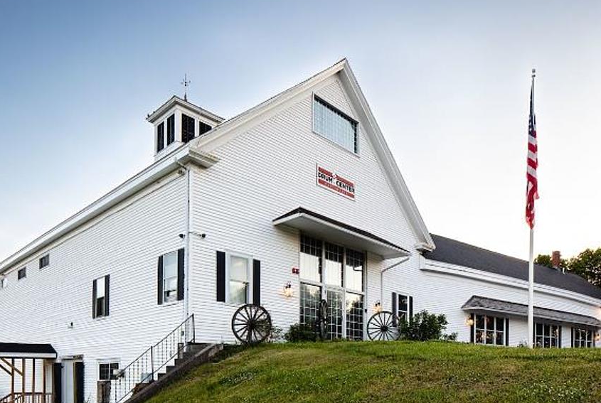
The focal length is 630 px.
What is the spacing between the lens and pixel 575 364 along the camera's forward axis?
396 inches

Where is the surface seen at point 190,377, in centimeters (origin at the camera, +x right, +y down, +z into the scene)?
(-233, 376, 1351)

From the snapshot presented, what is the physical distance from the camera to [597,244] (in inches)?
2096

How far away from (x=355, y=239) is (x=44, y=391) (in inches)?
466

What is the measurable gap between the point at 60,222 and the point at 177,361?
9624 mm

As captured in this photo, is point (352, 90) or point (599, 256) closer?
point (352, 90)

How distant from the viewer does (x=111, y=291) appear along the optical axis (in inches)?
738

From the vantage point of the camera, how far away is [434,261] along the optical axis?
25.5 meters

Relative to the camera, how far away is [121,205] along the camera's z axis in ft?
61.4

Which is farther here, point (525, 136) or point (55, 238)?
point (525, 136)

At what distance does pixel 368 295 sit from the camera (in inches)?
839

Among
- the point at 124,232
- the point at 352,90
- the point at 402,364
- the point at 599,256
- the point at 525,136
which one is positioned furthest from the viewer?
the point at 599,256

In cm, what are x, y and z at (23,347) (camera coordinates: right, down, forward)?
(-910, 479, 2091)

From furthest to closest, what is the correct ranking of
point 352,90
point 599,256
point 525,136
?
point 599,256 > point 525,136 > point 352,90

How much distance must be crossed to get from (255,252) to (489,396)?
9299 millimetres

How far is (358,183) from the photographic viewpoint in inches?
862

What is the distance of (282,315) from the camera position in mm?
17661

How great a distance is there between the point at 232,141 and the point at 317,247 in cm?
454

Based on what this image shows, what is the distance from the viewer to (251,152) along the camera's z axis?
1768 centimetres

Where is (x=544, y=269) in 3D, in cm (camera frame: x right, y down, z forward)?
(1484, 415, 3830)

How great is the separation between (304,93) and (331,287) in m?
6.12

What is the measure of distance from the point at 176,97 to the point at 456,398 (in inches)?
626
